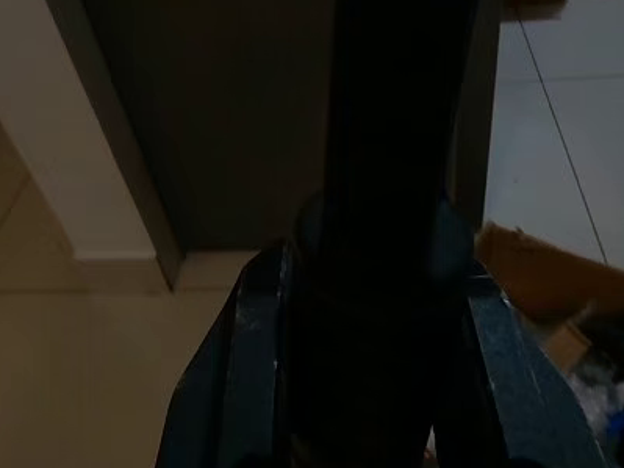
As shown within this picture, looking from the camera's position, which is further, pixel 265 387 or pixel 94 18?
pixel 94 18

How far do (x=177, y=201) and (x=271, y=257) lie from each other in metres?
0.913

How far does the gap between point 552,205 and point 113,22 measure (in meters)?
0.737

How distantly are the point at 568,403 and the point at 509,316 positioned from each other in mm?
13

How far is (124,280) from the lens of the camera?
100.3 centimetres

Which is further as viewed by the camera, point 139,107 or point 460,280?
point 139,107

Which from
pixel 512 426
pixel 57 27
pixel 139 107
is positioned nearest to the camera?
pixel 512 426

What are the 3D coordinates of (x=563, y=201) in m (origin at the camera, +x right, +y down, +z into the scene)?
(0.420, -0.056, 1.038)

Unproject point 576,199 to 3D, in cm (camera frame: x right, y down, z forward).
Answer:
(44.1, -5.9, 103.8)

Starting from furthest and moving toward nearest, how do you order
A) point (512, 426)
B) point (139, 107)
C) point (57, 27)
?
point (139, 107) → point (57, 27) → point (512, 426)

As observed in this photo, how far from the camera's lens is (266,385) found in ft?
0.228

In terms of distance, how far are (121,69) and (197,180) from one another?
8.06 inches

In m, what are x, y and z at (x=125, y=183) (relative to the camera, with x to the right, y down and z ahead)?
(-0.257, -0.071, 0.861)

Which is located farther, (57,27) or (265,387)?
(57,27)

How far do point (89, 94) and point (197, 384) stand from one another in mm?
767

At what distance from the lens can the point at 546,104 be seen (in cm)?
121.9

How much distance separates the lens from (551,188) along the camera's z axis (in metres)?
1.062

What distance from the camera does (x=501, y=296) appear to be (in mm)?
84

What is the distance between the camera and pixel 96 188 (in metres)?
0.870

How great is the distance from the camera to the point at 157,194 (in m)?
0.960

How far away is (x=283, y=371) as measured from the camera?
7.4 centimetres

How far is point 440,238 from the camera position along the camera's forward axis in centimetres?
7.4
